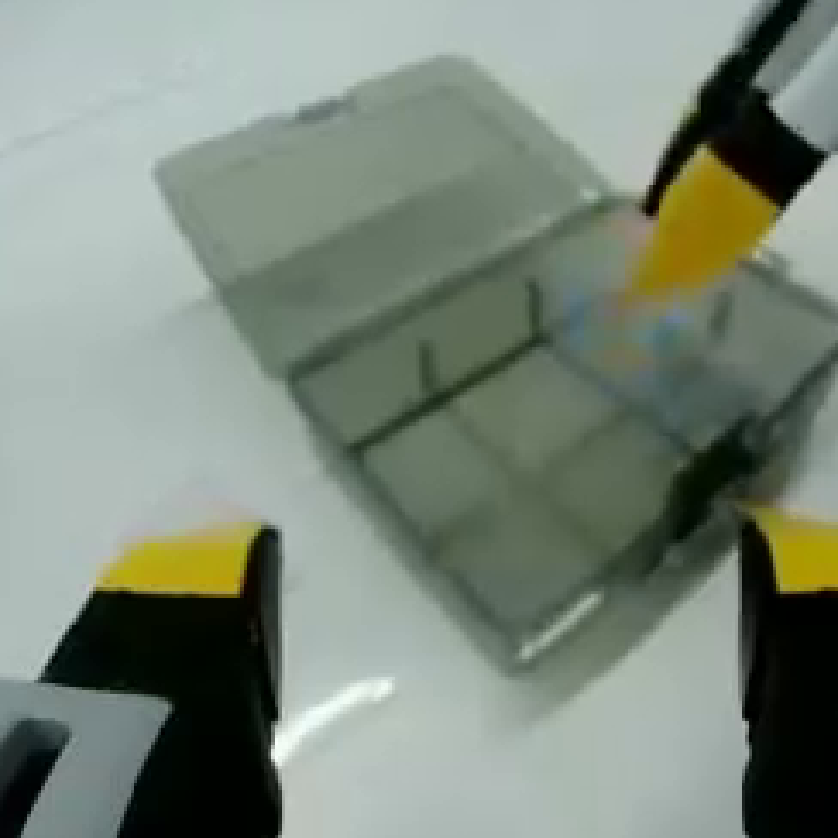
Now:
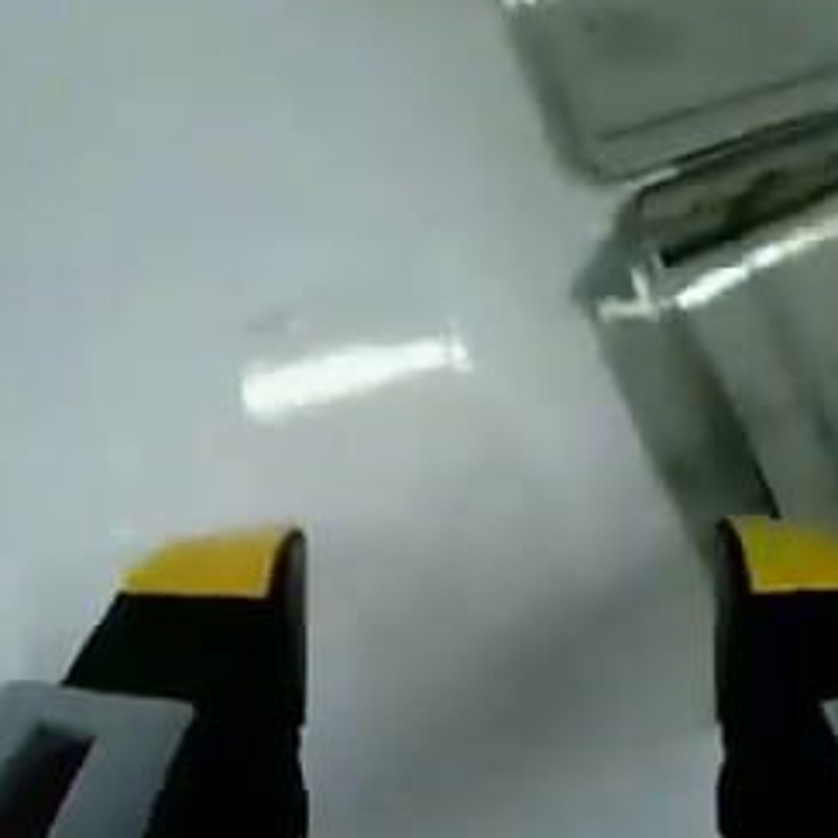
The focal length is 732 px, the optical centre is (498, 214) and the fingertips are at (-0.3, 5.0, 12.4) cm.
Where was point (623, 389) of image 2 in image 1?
[371, 527]
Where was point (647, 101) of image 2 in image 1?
[322, 322]
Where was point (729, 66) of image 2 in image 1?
[390, 285]
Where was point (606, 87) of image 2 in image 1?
[290, 330]
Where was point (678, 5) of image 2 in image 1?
[340, 259]
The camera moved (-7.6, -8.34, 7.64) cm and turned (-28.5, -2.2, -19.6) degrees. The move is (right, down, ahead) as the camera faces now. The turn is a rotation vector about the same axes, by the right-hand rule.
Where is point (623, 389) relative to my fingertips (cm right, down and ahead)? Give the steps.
Same point in image 1: (371, 527)
Lens distortion: large, but it has little effect on this depth
With the camera's turn undone = (371, 527) rotated by (28.5, 2.2, 19.6) degrees = (376, 100)
Disparity in y = 100 - 389 = -289 px
Pixels from centre = 100 - 214 = -114 px
Depth = (focal length * move down - pixels from centre * move ahead) / disparity = (732 * (-8.34) - (-114) * 7.64) / (-289) = (-6104.88 - (-870.96)) / (-289) = -5233.92 / (-289) = 18.1 cm
Right of the camera: about 3.2 cm
Down from the camera: about 4.5 cm
Offset = (right, down, depth) - fingertips = (3.2, 4.5, 18.1) - (-0.3, 5.0, 12.4) = (3.5, -0.5, 5.7) cm
Would closing now pinch that exact spot? no
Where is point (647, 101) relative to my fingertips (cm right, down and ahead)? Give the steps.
Same point in image 1: (322, 322)
Lens distortion: small
With the camera's turn undone = (322, 322) rotated by (28.5, 2.2, 19.6) degrees = (378, -113)
Disparity in x = 378 - 647 = -269 px
Pixels from centre = 378 - 498 = -120 px
Depth = (focal length * move right - pixels from centre * move ahead) / disparity = (732 * (-7.6) - (-120) * 7.64) / (-269) = (-5563.2 - (-916.8)) / (-269) = -4646.4 / (-269) = 17.3 cm
Right of the camera = (x - centre x) * depth / focal length = (647 - 498) * 17.3 / 732 = 3.5 cm
Down from the camera = (y - centre y) * depth / focal length = (101 - 214) * 17.3 / 732 = -2.7 cm
Offset = (right, down, depth) - fingertips = (3.5, -2.7, 17.3) - (-0.3, 5.0, 12.4) = (3.8, -7.7, 4.9) cm
Would closing now pinch that exact spot? no
